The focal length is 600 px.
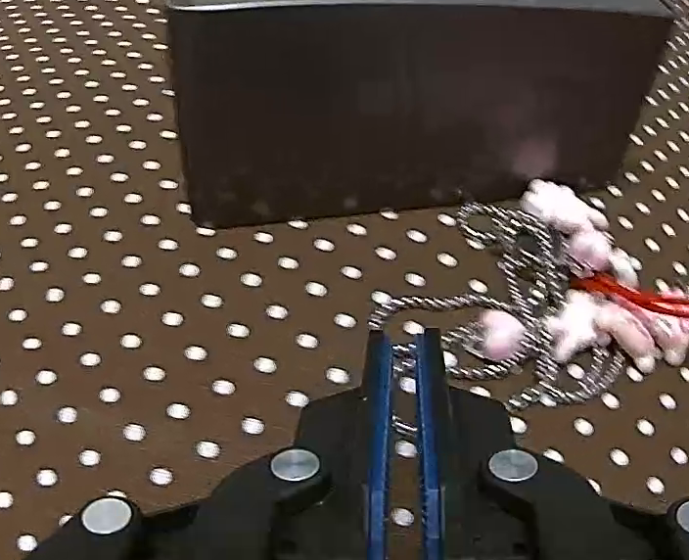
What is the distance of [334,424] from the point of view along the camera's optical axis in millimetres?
96

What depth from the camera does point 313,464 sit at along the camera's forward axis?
0.084 meters

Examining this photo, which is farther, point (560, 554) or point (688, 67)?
point (688, 67)

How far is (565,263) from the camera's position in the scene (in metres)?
0.157

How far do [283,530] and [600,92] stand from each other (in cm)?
14.3

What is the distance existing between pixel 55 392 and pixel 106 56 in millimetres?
153

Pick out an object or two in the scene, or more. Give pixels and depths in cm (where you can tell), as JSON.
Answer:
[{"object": "dark open box", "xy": [398, 102], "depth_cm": 14.6}, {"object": "brown dotted table", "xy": [6, 277], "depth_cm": 15.0}, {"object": "silver chain", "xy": [496, 218]}]

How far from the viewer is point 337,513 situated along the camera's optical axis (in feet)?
0.257

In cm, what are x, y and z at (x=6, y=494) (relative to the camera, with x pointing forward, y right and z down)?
(11.3, -7.5, 5.0)

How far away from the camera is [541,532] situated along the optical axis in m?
0.068

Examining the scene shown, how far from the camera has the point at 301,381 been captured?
139mm

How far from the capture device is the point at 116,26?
241 millimetres

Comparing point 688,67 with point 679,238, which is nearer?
point 679,238

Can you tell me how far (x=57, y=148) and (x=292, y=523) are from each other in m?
0.160

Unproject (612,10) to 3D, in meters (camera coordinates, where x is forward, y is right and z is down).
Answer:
(0.135, 0.069, -0.069)

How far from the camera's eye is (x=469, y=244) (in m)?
0.171

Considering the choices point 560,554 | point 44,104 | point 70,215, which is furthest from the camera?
point 44,104

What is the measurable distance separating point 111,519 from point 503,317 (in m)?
0.104
